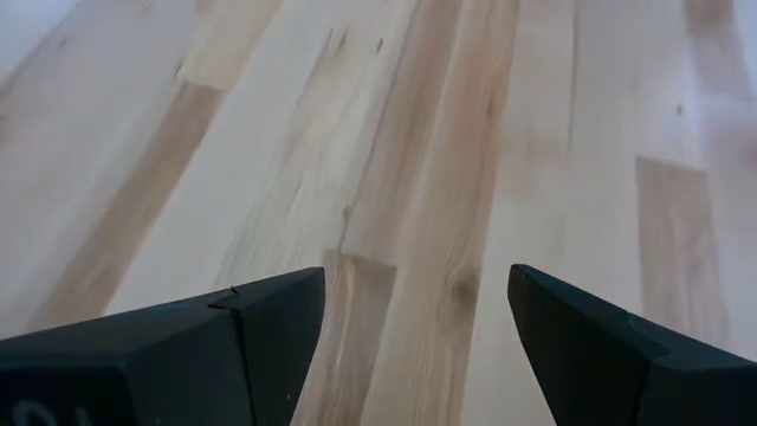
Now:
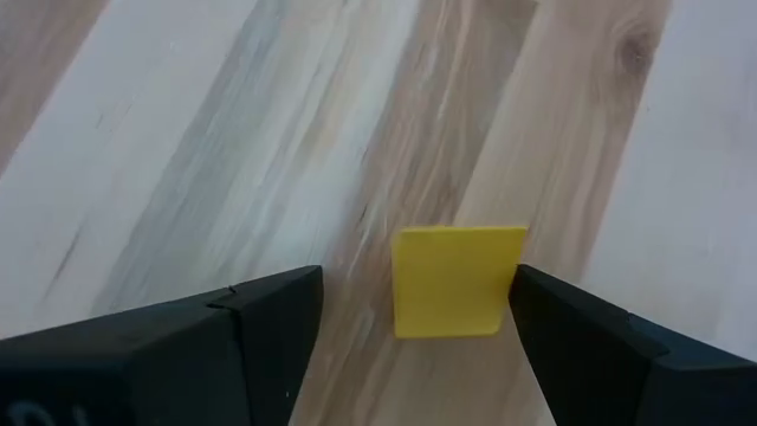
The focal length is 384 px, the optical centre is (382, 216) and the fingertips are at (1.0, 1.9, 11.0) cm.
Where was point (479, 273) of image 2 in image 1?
out of view
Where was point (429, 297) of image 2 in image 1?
out of view
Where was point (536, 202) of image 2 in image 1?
[413, 410]
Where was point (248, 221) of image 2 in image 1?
out of view
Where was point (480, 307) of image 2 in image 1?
out of view
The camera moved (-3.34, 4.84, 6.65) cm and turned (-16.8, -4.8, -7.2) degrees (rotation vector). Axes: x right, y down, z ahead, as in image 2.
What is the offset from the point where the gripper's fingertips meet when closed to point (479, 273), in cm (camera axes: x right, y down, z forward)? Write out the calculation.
In image 1: out of view, so can't triangulate
Depth by eye ≈ 10.9 cm
Right of the camera = (x - centre x) * depth / focal length = (479 - 382) * 10.9 / 384 = 2.8 cm
Down from the camera = (y - centre y) * depth / focal length = (273 - 216) * 10.9 / 384 = 1.6 cm
Offset = (right, down, depth) - fingertips = (2.8, 1.6, 10.9) - (1.0, 1.9, 11.0) = (1.8, -0.3, -0.1) cm
Between the fingers? yes
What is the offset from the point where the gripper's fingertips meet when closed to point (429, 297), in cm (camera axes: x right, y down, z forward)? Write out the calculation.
In image 1: out of view, so can't triangulate
Depth by eye ≈ 11.1 cm
Right of the camera = (x - centre x) * depth / focal length = (429 - 382) * 11.1 / 384 = 1.4 cm
Down from the camera = (y - centre y) * depth / focal length = (297 - 216) * 11.1 / 384 = 2.3 cm
Offset = (right, down, depth) - fingertips = (1.4, 2.3, 11.1) - (1.0, 1.9, 11.0) = (0.4, 0.4, 0.1) cm
Between the fingers? yes
